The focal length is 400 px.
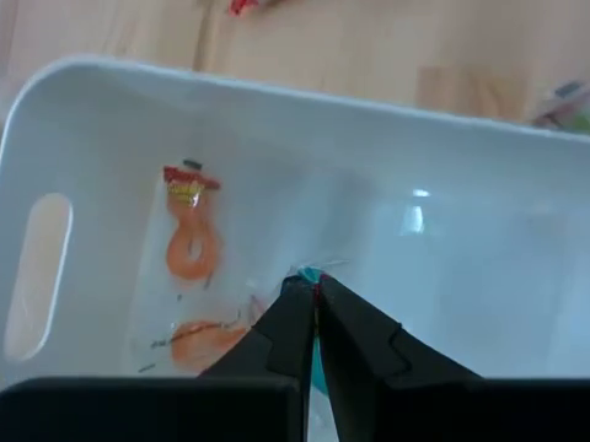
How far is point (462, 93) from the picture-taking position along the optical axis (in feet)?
0.56

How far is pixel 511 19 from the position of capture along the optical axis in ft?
0.56

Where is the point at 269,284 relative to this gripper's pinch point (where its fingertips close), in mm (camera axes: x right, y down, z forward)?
(-17, 8, 66)

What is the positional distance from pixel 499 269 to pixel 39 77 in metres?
0.17

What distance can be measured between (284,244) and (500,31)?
0.422 feet

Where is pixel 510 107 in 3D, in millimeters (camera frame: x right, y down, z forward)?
(90, -47, 169)

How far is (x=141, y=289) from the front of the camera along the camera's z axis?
7.19 inches

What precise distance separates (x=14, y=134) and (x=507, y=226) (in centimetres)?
17.7

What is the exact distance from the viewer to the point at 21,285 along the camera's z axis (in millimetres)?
197

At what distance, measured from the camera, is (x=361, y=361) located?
6.6 cm

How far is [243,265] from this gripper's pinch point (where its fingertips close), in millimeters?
73

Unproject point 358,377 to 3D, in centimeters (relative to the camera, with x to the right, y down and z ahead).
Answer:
(1.1, 2.7, 6.9)

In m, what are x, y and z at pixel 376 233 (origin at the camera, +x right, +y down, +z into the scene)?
(0.034, 0.005, 0.171)

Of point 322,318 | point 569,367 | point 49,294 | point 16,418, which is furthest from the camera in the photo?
point 49,294

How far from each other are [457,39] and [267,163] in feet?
0.32

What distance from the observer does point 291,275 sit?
17.5cm

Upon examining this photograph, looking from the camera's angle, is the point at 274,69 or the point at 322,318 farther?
the point at 274,69

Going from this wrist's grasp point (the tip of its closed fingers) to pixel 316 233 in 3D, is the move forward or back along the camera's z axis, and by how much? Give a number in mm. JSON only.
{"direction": "forward", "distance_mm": 64}

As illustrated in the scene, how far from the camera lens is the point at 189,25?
18.9 centimetres

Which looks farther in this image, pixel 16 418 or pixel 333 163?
pixel 333 163

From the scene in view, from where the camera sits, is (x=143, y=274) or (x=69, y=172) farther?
(x=143, y=274)

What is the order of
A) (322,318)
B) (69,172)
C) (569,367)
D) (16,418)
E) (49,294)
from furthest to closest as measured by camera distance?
(49,294)
(569,367)
(69,172)
(322,318)
(16,418)

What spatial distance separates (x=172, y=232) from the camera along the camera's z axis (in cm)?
18.1

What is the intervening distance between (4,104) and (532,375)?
280 millimetres

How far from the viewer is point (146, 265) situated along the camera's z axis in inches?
7.19

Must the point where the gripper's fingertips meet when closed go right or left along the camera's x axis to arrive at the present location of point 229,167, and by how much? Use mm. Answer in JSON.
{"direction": "left", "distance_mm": 35}

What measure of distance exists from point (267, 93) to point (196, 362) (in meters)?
0.13
